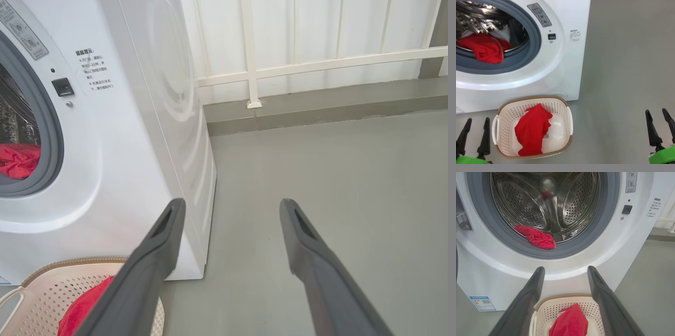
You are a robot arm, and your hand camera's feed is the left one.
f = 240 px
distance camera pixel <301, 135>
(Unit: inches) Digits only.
44
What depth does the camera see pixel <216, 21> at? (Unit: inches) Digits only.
45
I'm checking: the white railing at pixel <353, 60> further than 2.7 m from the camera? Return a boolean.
false
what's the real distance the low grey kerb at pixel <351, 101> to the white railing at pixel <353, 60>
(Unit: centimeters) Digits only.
19
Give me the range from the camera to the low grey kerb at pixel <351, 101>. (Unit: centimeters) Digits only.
116
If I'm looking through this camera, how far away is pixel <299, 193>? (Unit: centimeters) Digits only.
78
